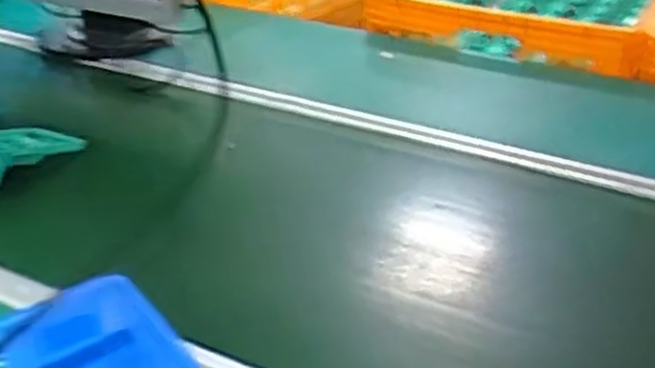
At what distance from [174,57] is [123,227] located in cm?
53.7

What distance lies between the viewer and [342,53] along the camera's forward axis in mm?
1357

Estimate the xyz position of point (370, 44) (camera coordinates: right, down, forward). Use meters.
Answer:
(0.076, -0.244, 1.342)

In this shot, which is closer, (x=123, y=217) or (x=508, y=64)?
(x=123, y=217)

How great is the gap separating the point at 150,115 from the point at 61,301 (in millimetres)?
572

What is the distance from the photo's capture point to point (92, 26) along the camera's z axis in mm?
1246

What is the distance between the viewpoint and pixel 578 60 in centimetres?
117.1

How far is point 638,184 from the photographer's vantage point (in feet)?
2.908

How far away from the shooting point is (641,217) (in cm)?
89.4

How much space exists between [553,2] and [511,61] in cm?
34.0

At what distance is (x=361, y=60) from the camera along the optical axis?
1325 mm

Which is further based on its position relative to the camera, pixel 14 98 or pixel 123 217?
pixel 14 98

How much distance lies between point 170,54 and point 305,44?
286mm

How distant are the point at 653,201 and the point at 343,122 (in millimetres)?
412

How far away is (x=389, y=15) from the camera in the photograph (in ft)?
4.192

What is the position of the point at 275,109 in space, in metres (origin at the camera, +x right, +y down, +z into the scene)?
(-0.068, -0.100, 1.043)

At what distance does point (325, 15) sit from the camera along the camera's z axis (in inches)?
70.34

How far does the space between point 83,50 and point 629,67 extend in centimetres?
85.4

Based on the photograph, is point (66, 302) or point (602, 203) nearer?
point (66, 302)

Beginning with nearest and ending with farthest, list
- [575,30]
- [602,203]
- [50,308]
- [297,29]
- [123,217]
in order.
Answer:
1. [50,308]
2. [123,217]
3. [602,203]
4. [575,30]
5. [297,29]

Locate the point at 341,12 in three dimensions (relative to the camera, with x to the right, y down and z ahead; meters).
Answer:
(0.035, -0.399, 1.803)

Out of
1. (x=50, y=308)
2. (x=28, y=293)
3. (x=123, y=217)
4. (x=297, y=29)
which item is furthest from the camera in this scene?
(x=297, y=29)

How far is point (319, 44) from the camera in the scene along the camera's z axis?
1401 mm
